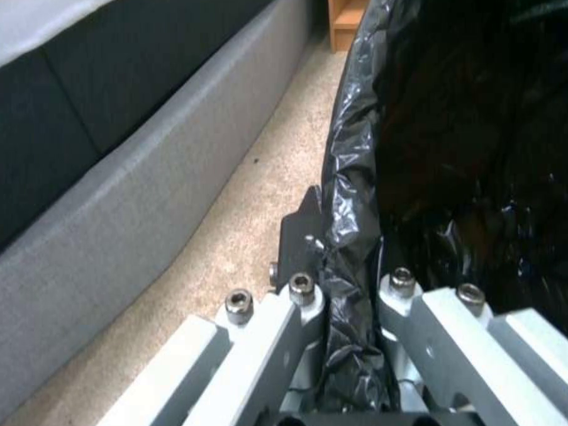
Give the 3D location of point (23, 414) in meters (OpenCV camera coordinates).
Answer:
(-0.373, 0.217, 0.440)

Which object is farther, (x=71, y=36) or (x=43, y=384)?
(x=43, y=384)

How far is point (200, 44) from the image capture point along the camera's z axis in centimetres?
54.2

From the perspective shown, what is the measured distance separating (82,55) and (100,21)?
41mm

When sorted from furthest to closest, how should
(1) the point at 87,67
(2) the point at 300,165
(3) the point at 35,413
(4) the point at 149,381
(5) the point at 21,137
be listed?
(2) the point at 300,165 > (3) the point at 35,413 > (1) the point at 87,67 > (5) the point at 21,137 > (4) the point at 149,381

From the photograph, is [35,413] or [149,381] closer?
[149,381]

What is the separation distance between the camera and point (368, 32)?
0.427 feet

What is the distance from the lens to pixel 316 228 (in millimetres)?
123

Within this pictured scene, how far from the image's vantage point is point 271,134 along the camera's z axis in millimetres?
742

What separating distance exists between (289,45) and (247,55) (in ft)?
0.707

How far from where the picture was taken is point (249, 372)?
0.070 metres

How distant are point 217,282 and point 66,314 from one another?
0.215 meters

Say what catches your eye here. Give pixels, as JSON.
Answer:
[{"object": "black bag", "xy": [467, 139]}]

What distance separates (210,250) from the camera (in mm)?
561

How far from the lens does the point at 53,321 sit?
1.400 ft

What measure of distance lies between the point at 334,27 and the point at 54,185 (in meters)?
0.781

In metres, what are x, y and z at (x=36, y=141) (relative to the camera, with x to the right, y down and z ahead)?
(-0.290, -0.063, 0.358)

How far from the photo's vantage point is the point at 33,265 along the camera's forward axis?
379mm
